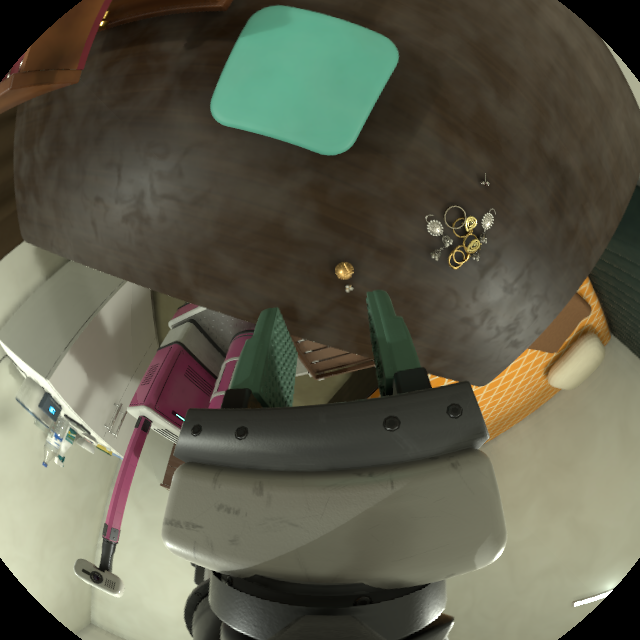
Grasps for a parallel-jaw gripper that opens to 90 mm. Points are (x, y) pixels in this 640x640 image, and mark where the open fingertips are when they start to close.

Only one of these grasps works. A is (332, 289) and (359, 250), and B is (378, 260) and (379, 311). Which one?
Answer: A

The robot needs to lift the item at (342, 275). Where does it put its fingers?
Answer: [[336, 293], [353, 244]]

